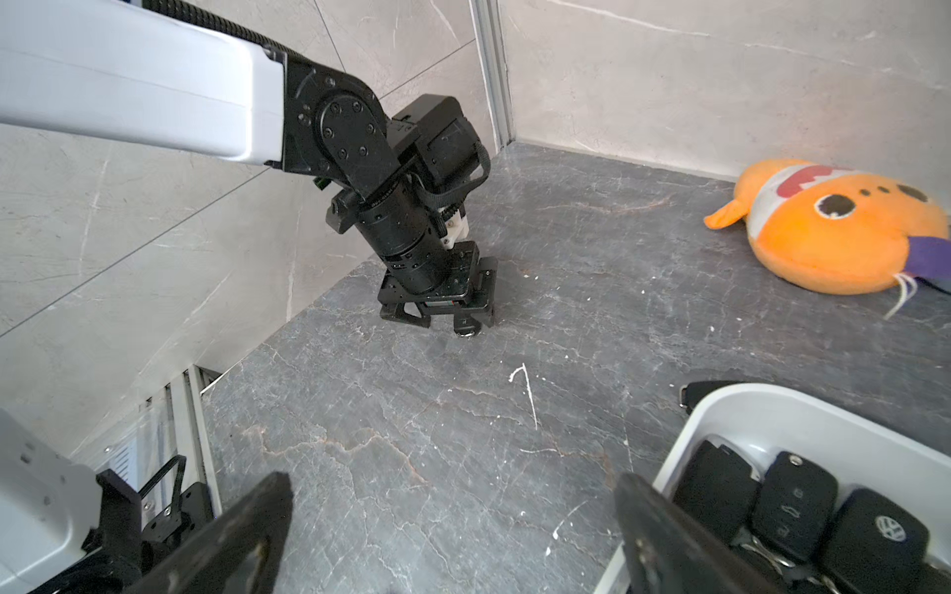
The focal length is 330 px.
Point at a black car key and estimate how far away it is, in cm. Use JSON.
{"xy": [800, 489], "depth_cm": 22.7}
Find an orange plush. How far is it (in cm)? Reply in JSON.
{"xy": [840, 227], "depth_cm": 26.8}
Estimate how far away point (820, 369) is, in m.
0.283
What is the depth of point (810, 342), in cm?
29.8
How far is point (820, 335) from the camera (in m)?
0.299
